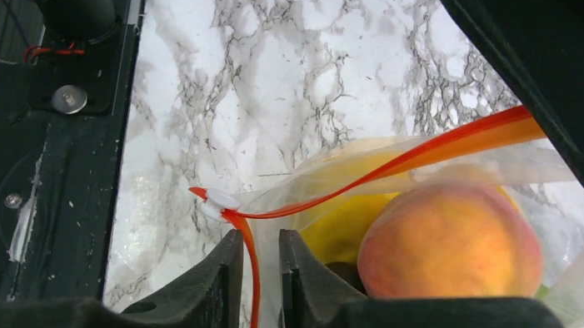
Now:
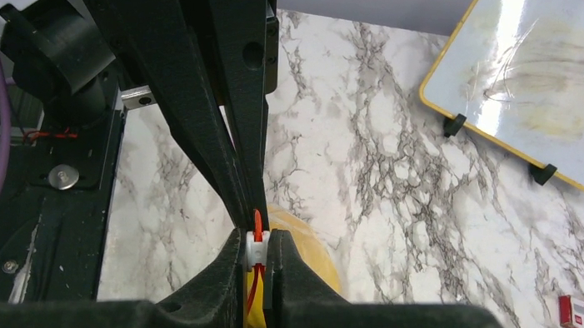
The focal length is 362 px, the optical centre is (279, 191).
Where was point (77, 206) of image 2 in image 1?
[87, 133]
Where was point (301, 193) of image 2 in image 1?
[349, 122]
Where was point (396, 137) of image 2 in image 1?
[463, 59]
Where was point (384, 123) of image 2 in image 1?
[448, 42]
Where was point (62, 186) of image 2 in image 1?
[68, 110]
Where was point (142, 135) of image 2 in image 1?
[160, 53]
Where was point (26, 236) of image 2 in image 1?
[29, 166]
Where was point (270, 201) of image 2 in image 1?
[311, 131]
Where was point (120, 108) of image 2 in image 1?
[134, 22]
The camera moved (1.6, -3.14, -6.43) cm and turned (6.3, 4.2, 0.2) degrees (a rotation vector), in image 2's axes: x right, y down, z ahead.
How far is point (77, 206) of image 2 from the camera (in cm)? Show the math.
Same point in image 1: (87, 133)
Lens distortion: small
Without the rotation = (87, 133) rotated by (-6.3, -4.2, -0.2) degrees = (54, 172)
Parallax in y = 172 - 206 = -34 px
Pixels from centre = 172 - 191 = -19 px
Depth = (focal length * move down - pixels from centre * move ahead) / parallax = (362 * (-3.14) - (-19) * (-6.43)) / (-34) = (-1136.68 - 122.17) / (-34) = -1258.85 / (-34) = 37.0 cm
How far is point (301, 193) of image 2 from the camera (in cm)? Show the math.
Same point in image 1: (349, 122)
Lens distortion: small
Without the rotation = (349, 122) rotated by (-6.3, -4.2, -0.2) degrees = (321, 163)
Parallax in y = 163 - 193 = -30 px
Pixels from centre = 163 - 191 = -28 px
Depth = (focal length * move down - pixels from centre * move ahead) / parallax = (362 * (-3.14) - (-28) * (-6.43)) / (-30) = (-1136.68 - 180.04) / (-30) = -1316.72 / (-30) = 43.9 cm
